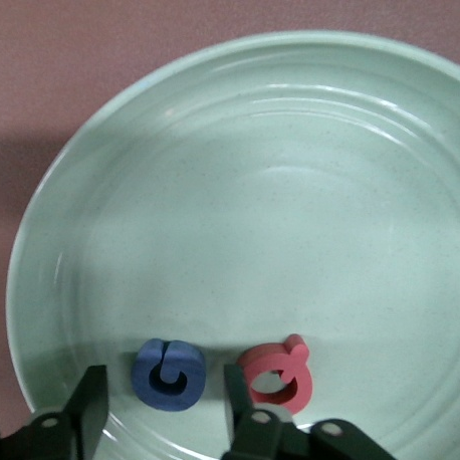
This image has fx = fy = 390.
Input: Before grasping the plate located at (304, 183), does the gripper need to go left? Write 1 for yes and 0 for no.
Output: 0
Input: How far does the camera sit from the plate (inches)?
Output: 5.6in
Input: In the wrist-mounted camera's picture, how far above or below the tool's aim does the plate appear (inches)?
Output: 3.3in up
